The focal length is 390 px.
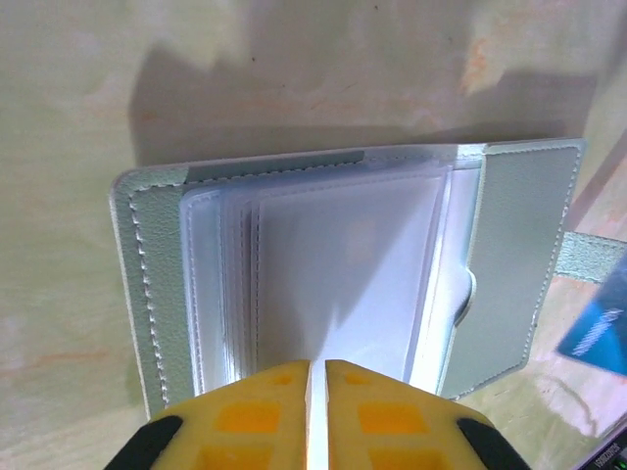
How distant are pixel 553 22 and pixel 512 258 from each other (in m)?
0.081

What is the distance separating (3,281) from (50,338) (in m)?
0.015

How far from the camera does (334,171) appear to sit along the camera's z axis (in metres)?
0.091

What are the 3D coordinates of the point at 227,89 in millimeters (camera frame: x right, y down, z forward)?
(-18, -30, 79)

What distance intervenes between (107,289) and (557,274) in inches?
7.22

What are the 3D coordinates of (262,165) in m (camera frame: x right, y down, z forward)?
(-0.011, -0.015, 0.085)

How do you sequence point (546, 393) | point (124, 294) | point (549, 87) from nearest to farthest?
point (124, 294) → point (549, 87) → point (546, 393)

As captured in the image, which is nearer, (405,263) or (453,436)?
(453,436)

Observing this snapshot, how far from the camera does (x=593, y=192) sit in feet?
0.589

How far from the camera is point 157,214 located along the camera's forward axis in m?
0.075

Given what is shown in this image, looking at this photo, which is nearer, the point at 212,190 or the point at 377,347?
the point at 212,190

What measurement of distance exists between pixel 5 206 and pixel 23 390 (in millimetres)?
39

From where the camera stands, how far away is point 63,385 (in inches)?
3.21

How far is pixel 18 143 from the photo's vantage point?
64mm

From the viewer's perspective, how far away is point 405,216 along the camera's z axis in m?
0.100

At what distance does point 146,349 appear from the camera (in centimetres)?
8.4

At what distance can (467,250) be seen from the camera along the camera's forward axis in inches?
5.04
